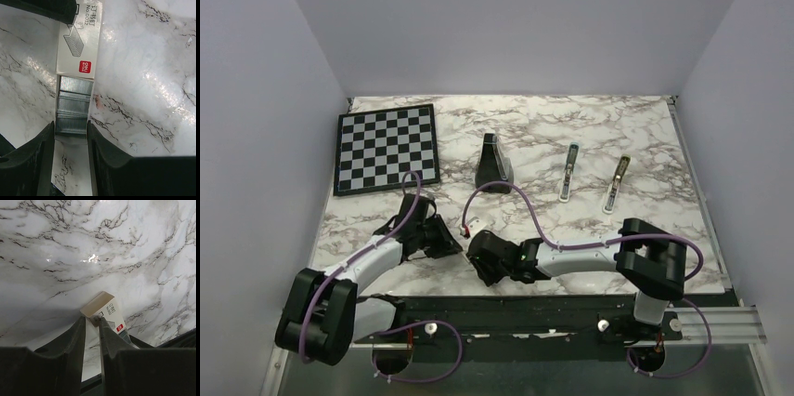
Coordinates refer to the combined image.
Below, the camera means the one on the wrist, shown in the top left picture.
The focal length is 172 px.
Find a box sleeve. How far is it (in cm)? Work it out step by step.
Position in the image: (77, 43)
Opposite edges: (58, 36), (98, 40)
Size in pixels = sqrt((98 - 58)**2 + (40 - 36)**2) = 40 px
Actual size ~ 2.9 cm
Depth = focal length * actual size / size in pixels = 172 * 2.9 / 40 = 12.5 cm
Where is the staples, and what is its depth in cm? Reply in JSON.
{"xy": [74, 93], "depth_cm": 14.0}
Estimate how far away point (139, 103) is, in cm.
14.3
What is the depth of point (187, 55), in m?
0.131
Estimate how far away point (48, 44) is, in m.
0.142
